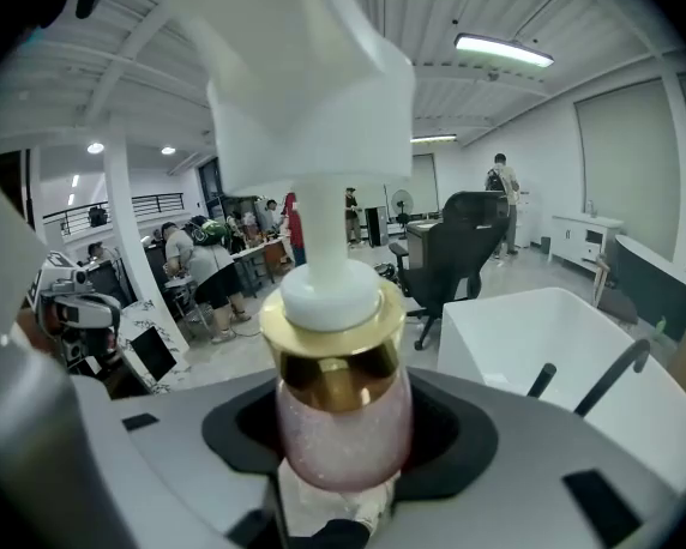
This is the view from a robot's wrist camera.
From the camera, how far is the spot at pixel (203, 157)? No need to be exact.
538 cm.
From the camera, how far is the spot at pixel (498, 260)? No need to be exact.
235 cm.
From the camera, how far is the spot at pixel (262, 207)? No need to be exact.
607 cm.
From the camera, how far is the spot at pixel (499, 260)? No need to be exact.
236 cm.
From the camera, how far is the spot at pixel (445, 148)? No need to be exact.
459 cm.
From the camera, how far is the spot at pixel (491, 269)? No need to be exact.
217 cm.
